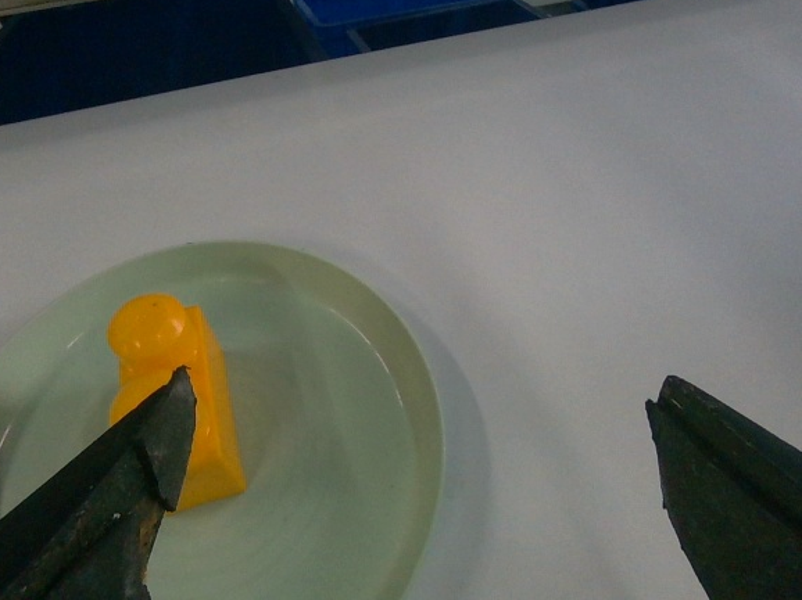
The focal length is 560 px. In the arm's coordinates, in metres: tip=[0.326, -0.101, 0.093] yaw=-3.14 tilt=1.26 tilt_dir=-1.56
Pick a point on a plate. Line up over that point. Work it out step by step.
Plate: pixel (344, 394)
Where the gripper would land: (414, 564)
Gap right in the image ≈ -0.024 m
Gap up in the image ≈ 0.068 m
Image right, in the arm's axes = (cos(yaw), sin(yaw)) = (cos(-3.14), sin(-3.14)) = (-1.000, -0.002)
Image up, in the arm's axes = (-sin(yaw), cos(yaw)) = (0.002, -1.000)
Move = gap right × image right + gap up × image up = -0.024 × (-1.000, -0.002) + 0.068 × (0.002, -1.000) = (0.024, -0.068) m
Goal = tip + move = (0.326, -0.101) + (0.024, -0.068) = (0.350, -0.169) m
Length of the move = √(0.024² + (-0.068)²) = 0.072 m
Lined up already (within 0.02 m)? 0.072 ≥ 0.02, so no
